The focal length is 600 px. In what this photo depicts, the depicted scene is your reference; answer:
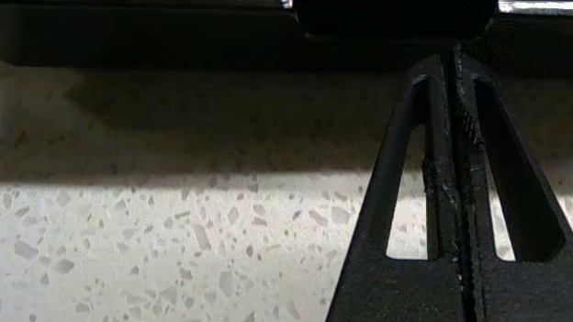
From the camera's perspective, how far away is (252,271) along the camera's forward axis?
176mm

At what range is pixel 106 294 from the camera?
0.181 meters

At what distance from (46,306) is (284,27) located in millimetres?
104

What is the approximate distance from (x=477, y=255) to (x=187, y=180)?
11.7 centimetres

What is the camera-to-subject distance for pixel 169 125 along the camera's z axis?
18.9 centimetres

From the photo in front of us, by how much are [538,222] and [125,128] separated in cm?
13.5

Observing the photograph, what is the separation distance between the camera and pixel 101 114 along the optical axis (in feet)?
0.631

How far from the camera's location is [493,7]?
0.423 ft

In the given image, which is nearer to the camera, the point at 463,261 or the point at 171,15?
the point at 463,261

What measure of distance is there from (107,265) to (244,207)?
0.041 metres

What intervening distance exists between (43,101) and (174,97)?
0.129 feet

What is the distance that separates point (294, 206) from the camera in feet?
0.586

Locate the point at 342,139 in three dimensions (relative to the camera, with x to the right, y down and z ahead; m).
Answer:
(0.017, -0.006, 0.181)

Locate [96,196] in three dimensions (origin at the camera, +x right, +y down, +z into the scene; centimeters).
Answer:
(-5.4, 1.0, 18.7)

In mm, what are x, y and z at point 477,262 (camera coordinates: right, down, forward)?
(26, 14, 80)

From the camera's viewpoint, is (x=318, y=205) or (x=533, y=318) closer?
(x=533, y=318)

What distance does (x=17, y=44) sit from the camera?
6.50 inches

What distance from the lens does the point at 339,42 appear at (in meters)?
0.149

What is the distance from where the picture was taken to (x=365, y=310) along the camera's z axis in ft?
0.251

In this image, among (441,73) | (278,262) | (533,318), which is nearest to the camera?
(533,318)

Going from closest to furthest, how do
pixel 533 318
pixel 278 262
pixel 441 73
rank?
pixel 533 318 < pixel 441 73 < pixel 278 262

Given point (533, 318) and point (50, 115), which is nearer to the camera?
point (533, 318)

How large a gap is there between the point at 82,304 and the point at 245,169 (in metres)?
0.057
